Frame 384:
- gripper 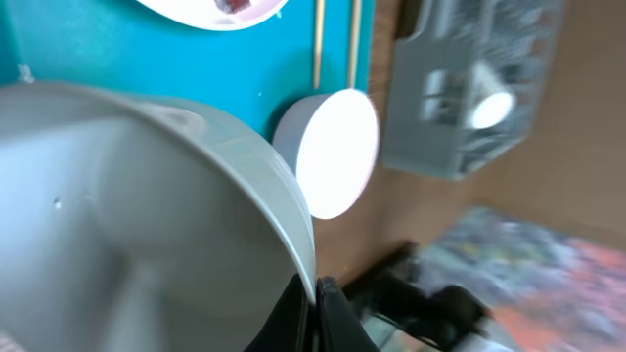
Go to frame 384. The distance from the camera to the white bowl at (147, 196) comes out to 5.3 inches.
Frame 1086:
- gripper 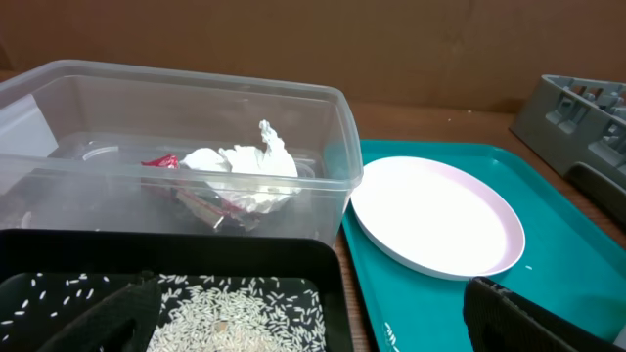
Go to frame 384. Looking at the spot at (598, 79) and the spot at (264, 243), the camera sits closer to the spot at (264, 243).
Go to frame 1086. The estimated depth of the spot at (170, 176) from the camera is 8.4 inches.
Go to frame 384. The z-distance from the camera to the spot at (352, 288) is 18.3 inches.
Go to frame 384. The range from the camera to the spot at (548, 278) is 34.5 inches.
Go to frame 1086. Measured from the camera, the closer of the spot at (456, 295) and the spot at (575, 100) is the spot at (456, 295).
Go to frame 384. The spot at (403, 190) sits 21.0 inches from the camera.
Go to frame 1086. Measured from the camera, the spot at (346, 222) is 12.8 inches away.
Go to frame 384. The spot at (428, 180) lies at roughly 24.1 inches from the camera.
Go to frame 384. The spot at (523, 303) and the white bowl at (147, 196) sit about 43.3 inches from each other.
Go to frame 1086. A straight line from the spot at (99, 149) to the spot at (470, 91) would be 24.9 inches long.
